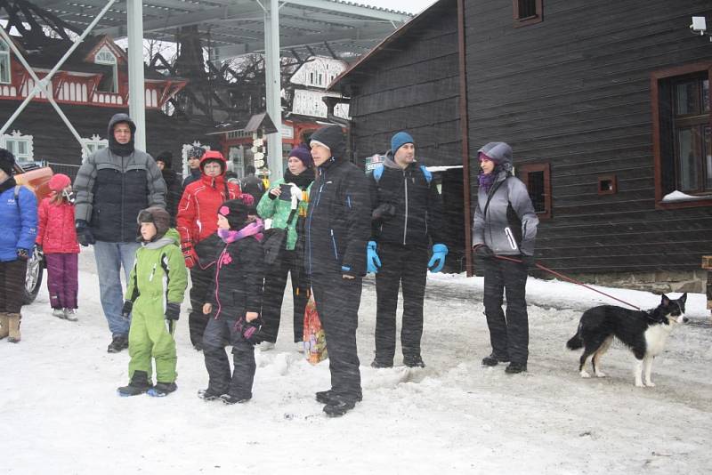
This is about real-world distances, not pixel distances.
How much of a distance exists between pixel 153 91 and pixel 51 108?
13.1ft

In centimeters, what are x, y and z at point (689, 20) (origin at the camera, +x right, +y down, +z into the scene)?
(508, -331, 1233)

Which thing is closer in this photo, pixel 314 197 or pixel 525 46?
pixel 314 197

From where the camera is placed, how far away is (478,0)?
52.3 feet

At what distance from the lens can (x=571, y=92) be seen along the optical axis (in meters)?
14.1

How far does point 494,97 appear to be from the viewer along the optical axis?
15.6m

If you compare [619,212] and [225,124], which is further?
[225,124]

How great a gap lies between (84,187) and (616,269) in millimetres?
8984

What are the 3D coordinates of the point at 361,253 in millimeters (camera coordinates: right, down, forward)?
(42, 121, 5922)

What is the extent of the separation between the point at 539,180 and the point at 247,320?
10001 millimetres

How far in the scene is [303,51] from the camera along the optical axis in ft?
110

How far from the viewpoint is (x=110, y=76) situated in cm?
2855

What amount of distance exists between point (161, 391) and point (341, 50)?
28193 mm

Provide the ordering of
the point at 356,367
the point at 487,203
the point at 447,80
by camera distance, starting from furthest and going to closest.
the point at 447,80, the point at 487,203, the point at 356,367

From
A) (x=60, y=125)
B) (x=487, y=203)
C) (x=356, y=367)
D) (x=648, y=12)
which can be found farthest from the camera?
(x=60, y=125)

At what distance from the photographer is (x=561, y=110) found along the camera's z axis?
14328 mm

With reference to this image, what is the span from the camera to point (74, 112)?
27.6 metres

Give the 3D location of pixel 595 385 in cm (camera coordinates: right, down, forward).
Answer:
(204, 126, 686)

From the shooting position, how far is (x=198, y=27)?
3003cm

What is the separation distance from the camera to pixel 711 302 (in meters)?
9.16

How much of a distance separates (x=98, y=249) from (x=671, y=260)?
880 cm

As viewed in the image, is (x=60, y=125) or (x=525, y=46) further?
(x=60, y=125)

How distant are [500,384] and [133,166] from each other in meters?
4.14
